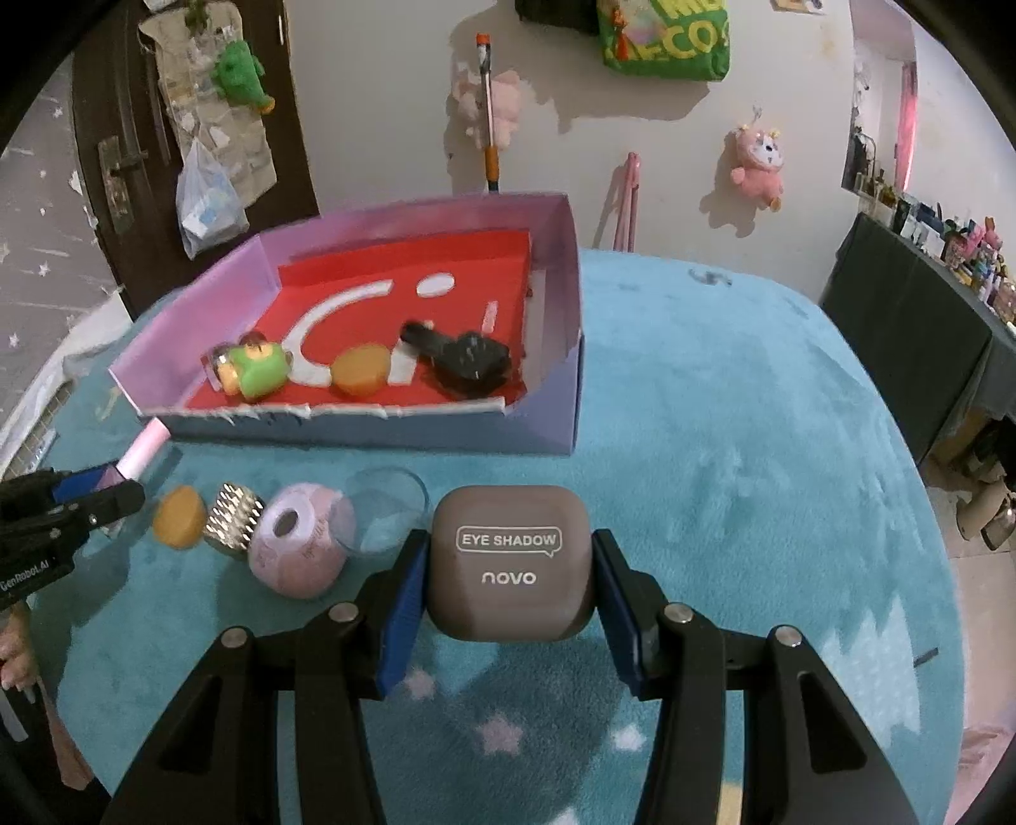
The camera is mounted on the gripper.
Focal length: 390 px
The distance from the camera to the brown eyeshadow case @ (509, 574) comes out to 10.3 cm.
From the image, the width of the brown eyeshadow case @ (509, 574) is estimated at 4.7 cm.
